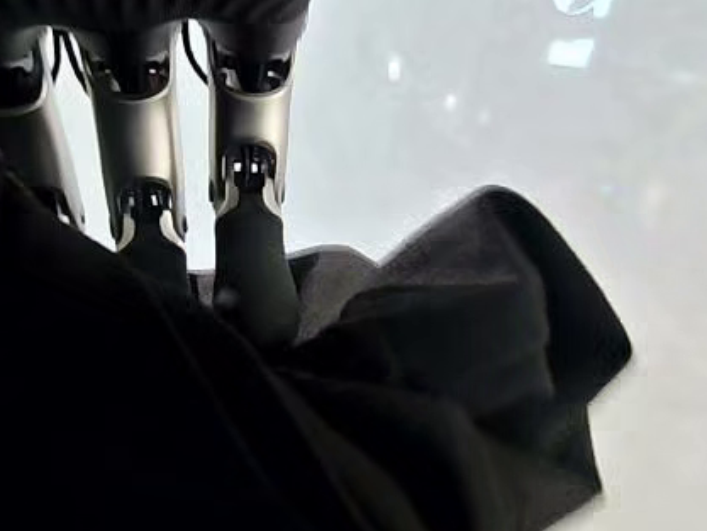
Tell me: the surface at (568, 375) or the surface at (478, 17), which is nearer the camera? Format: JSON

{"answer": "surface at (568, 375)"}

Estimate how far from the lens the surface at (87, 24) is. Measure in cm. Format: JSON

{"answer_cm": 6.6}

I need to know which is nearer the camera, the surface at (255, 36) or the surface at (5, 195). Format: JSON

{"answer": "surface at (5, 195)"}

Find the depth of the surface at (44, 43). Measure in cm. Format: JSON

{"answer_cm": 10.2}

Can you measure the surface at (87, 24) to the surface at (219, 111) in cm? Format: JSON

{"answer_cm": 5.3}

